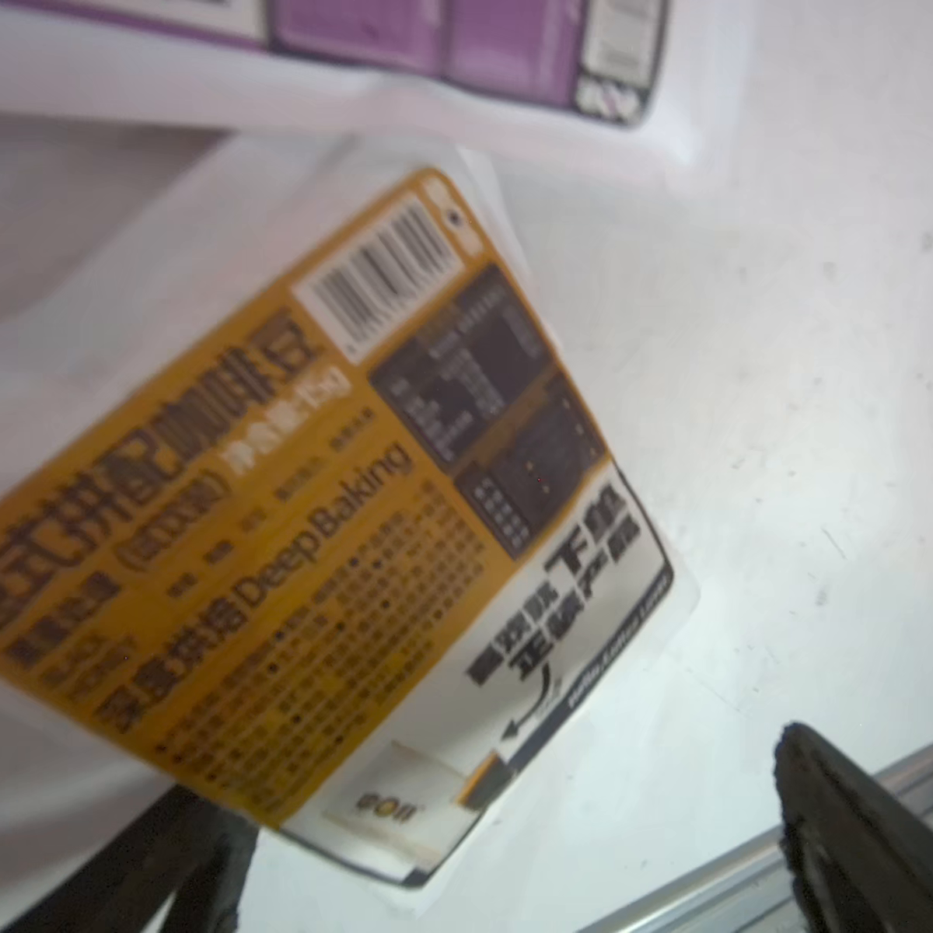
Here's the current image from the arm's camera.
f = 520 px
<question>my fingertips and the purple pouch at (383, 33): how far apart? (Unit: cm) No need to be exact. Tell me briefly.</question>
<answer>Around 10 cm to the purple pouch at (383, 33).</answer>
